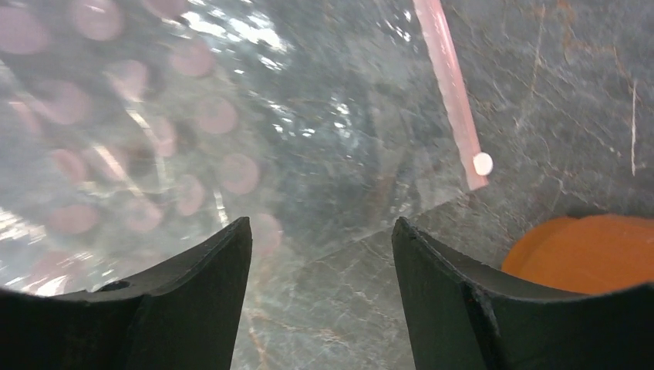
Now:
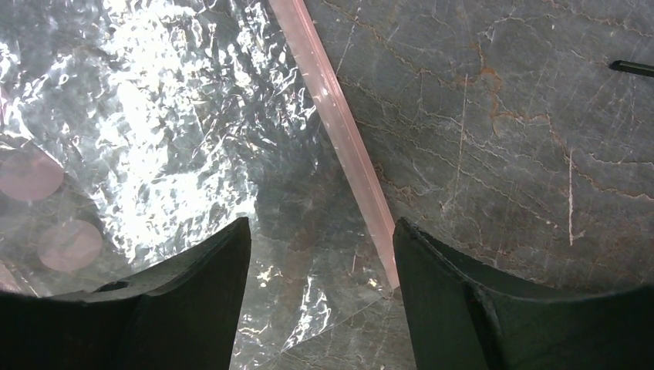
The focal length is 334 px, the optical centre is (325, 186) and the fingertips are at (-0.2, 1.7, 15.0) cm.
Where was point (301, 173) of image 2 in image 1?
[400, 80]
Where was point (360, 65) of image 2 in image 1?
out of view
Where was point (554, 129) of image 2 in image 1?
[620, 61]
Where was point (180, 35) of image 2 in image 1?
out of view
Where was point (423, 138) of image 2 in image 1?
[504, 59]
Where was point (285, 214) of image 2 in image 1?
[383, 115]
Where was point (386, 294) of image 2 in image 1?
[462, 203]
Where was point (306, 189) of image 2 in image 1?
[403, 94]
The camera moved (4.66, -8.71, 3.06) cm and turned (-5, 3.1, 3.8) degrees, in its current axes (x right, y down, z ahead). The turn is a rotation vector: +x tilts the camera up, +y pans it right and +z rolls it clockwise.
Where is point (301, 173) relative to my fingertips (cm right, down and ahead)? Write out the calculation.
Same point in image 1: (400, 80)
Lens distortion: small
Without the rotation = (400, 80) rotated by (5, -3.1, -3.8) degrees = (375, 44)
Parallax in y = 44 - 173 = -129 px
Pixels from centre = 44 - 186 = -142 px
Depth = (focal length · move down - pixels from centre · move ahead) / parallax = (334 · (-8.71) - (-142) · 3.06) / (-129) = (-2909.14 - (-434.52)) / (-129) = -2474.62 / (-129) = 19.2 cm
Right of the camera = (x - centre x) · depth / focal length = (301 - 325) · 19.2 / 334 = -1.4 cm
Down from the camera = (y - centre y) · depth / focal length = (173 - 186) · 19.2 / 334 = -0.7 cm
From the fingertips = (right, down, depth) - fingertips = (-1.4, -0.7, 19.2) - (-0.2, 1.7, 15.0) = (-1.2, -2.4, 4.2) cm
Between the fingers? no
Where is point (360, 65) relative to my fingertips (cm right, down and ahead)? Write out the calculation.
Same point in image 1: out of view, so can't triangulate
Depth ≈ 17.9 cm
Right of the camera = (x - centre x) · depth / focal length = (360 - 325) · 17.9 / 334 = 1.9 cm
Down from the camera = (y - centre y) · depth / focal length = (65 - 186) · 17.9 / 334 = -6.5 cm
From the fingertips = (right, down, depth) - fingertips = (1.9, -6.5, 17.9) - (-0.2, 1.7, 15.0) = (2.1, -8.2, 2.9) cm
Between the fingers? no
